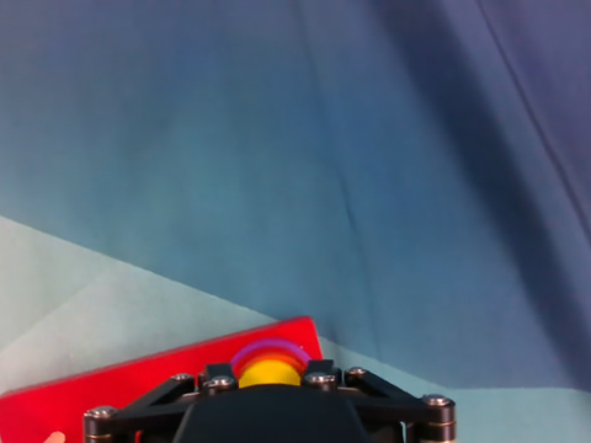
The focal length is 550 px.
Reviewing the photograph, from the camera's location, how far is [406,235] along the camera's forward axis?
0.344 m

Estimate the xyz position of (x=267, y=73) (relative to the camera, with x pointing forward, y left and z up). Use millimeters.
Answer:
(333, 17, 88)

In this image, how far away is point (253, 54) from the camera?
0.331 meters

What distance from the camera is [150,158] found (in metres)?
0.330

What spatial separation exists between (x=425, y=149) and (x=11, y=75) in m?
0.249

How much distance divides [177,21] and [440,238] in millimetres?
204

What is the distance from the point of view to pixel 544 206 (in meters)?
0.350

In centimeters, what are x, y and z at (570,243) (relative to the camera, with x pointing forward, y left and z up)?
(35.2, -17.0, -1.3)

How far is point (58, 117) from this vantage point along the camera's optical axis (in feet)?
1.063

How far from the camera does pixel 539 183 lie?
0.350 metres

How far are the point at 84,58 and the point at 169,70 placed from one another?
0.163ft

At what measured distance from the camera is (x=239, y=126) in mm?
333

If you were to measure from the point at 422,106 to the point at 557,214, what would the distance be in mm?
107

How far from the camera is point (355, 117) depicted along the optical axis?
0.338m

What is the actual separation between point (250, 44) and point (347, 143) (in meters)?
0.082

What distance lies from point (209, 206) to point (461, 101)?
16.5cm

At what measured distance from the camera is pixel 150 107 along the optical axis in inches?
12.93

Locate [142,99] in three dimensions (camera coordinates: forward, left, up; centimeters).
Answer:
(32.8, 9.1, 7.3)
